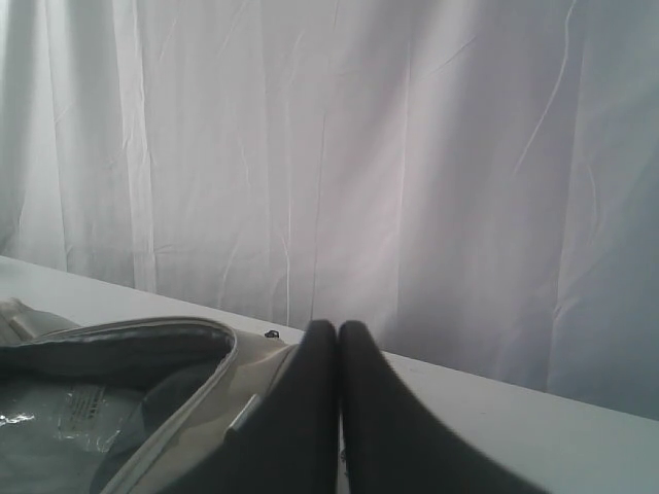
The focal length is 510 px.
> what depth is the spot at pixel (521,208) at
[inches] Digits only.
29.1
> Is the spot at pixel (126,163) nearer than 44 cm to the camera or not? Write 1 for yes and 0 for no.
0
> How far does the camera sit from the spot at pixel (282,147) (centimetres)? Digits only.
90.6
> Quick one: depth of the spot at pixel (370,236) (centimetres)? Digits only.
86.2
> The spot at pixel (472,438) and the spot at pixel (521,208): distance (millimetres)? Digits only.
327
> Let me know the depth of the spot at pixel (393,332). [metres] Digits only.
0.871
